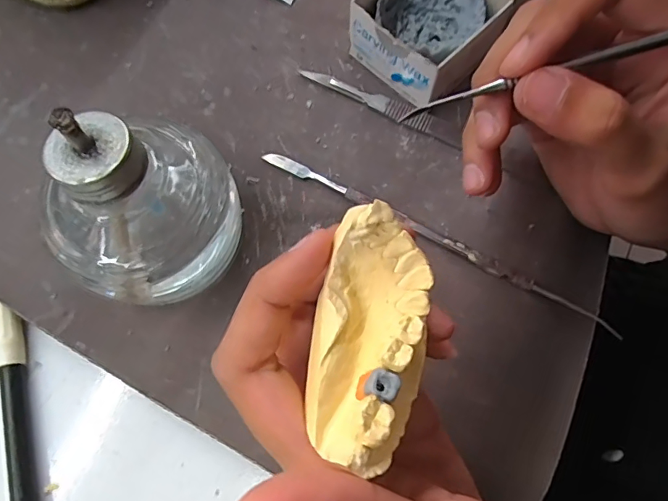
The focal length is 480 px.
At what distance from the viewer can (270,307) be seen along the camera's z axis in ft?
0.42

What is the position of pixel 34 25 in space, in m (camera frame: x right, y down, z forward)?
(-0.161, -0.121, 0.260)

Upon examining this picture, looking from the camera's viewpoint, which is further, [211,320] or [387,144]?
[387,144]

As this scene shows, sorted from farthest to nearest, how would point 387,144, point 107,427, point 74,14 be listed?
point 74,14 > point 387,144 > point 107,427

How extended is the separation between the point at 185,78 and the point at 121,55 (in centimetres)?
3.7

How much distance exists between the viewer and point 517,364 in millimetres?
209

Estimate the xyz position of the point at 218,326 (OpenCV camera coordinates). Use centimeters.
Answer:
(-5.0, 3.3, 21.0)

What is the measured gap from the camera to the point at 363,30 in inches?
9.05

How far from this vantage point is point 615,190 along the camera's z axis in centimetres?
16.9

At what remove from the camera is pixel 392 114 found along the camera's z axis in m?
0.24

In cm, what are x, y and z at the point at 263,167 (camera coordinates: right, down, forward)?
(-3.4, -4.0, 23.4)

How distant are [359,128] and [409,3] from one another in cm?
7.0

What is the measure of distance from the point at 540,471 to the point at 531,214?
0.362 feet

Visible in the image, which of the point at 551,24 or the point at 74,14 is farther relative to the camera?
the point at 74,14

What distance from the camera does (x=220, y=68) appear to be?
9.94 inches

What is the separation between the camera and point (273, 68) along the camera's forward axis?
0.829ft

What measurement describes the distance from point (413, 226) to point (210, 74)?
133mm

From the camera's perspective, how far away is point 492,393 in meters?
0.20

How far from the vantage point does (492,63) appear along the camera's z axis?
0.527ft

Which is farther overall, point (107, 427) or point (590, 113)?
point (107, 427)

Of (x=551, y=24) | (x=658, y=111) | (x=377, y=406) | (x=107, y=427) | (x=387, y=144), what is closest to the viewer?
(x=377, y=406)

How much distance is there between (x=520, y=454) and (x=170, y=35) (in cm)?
26.6

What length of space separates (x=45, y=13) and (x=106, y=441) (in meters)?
0.23
